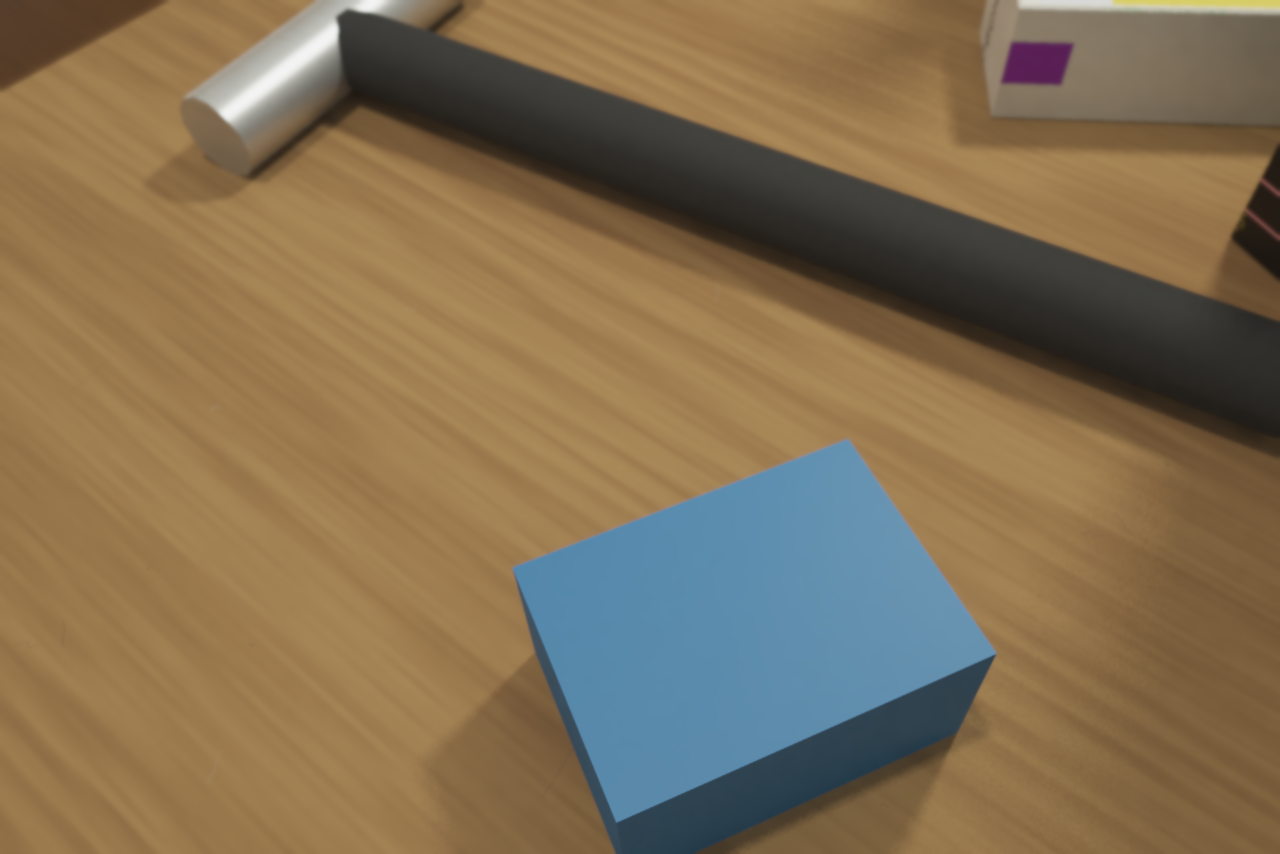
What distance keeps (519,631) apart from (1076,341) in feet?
0.48

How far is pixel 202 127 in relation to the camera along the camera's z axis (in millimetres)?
321

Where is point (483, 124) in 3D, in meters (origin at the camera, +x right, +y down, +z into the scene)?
(-0.046, -0.089, 0.318)

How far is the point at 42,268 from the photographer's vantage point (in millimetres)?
308

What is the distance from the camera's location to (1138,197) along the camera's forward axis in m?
0.31

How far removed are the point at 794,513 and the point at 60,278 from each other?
0.739 ft

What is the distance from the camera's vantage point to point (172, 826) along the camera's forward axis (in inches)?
8.26

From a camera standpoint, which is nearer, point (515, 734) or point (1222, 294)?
point (515, 734)

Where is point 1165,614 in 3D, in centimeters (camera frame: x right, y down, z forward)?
(11.1, 4.0, 22.8)

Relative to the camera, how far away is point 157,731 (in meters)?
0.22

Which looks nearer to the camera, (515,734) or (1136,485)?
(515,734)

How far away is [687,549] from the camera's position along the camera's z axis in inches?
7.94

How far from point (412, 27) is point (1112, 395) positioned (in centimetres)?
22.9

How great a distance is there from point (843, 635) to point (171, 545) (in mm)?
156

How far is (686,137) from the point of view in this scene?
292mm

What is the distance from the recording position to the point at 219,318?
0.29 m

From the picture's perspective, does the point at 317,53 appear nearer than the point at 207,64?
Yes

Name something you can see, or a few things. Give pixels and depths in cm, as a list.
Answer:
- block (749,651): 18.9 cm
